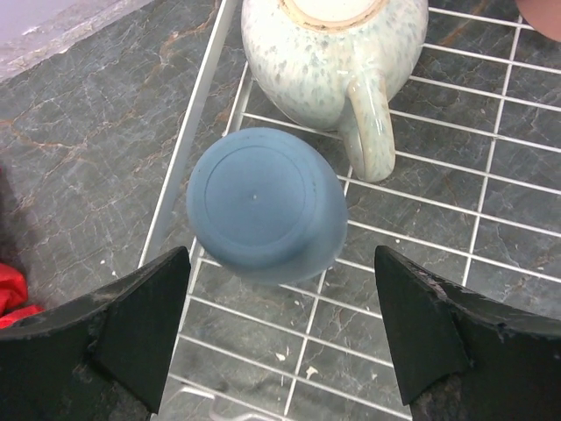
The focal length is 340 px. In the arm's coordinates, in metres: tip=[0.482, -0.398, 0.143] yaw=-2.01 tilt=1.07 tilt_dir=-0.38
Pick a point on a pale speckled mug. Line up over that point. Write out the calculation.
Pale speckled mug: pixel (330, 60)
Going straight down, the gripper lands at: (280, 254)
Gap right in the picture ≈ 0.025 m
Gap up in the picture ≈ 0.085 m
Picture right, in the arm's axes = (cos(yaw), sin(yaw)) = (cos(-2.01), sin(-2.01)) = (-0.425, -0.905)
Picture up, in the arm's axes = (-sin(yaw), cos(yaw)) = (0.905, -0.425)
Move = gap right · picture right + gap up · picture up = 0.025 · (-0.425, -0.905) + 0.085 · (0.905, -0.425) = (0.066, -0.059) m
Goal = tip + move = (0.482, -0.398) + (0.066, -0.059) = (0.548, -0.457) m
Length of the move = √(0.066² + (-0.059)²) = 0.089 m
Already lined up (within 0.02 m)? 0.089 ≥ 0.02, so no
